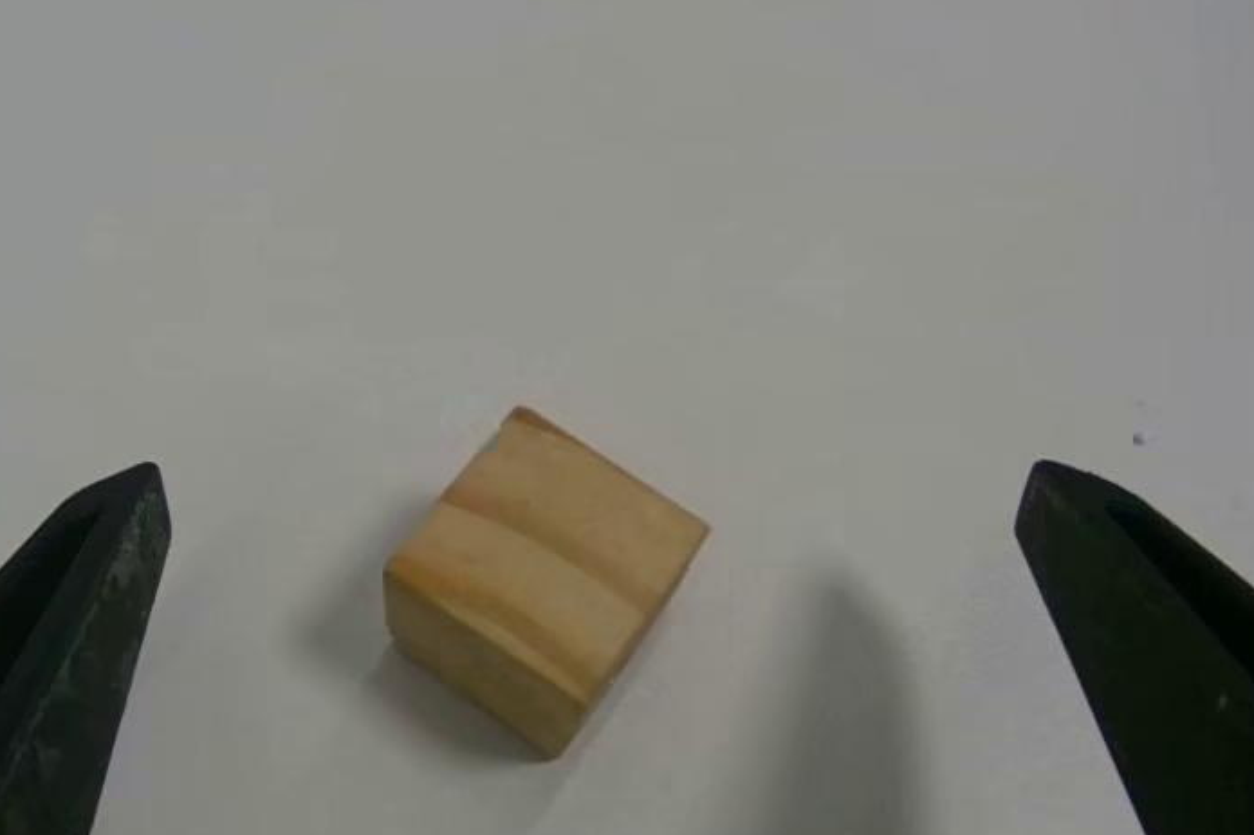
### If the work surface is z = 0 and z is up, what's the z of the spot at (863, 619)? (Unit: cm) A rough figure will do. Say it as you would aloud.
Zero centimetres.

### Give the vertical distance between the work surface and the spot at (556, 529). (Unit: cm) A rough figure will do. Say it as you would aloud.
Three centimetres.

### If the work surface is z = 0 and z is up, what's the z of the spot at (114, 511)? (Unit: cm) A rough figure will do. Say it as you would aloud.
Four centimetres.

